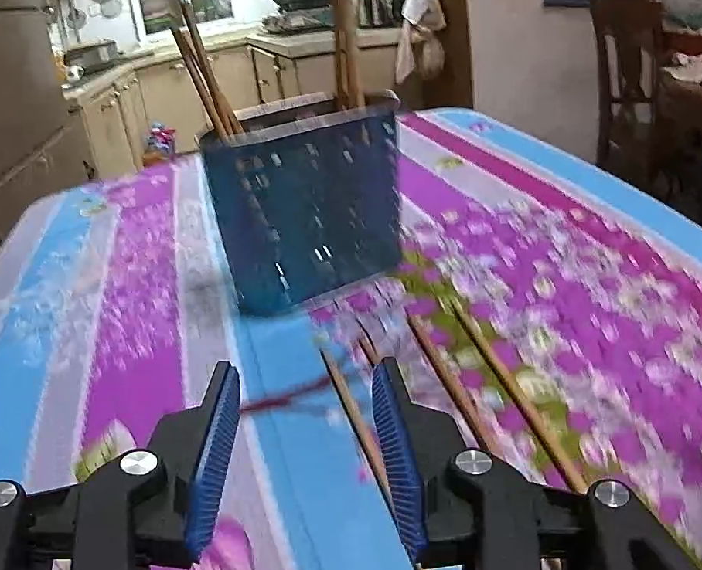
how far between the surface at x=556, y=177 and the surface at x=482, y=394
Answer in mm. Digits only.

361

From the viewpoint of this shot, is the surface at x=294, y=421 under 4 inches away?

No.

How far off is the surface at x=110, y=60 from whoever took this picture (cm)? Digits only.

251.7

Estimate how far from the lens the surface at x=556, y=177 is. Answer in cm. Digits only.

53.5

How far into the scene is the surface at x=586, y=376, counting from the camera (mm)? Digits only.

281

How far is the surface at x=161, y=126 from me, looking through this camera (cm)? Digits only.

290.7

